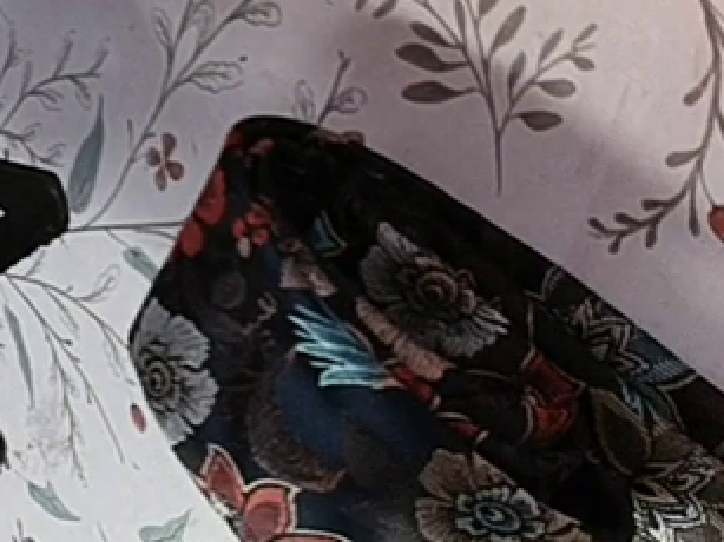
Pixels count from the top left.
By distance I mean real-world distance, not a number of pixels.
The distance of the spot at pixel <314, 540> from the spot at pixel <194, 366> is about 1.3 inches.
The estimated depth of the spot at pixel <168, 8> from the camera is 7.5 inches.
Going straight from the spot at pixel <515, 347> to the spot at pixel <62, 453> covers 6.6 inches.
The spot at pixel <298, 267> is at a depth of 4.5 inches.
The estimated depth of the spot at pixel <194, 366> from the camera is 5.0 inches.
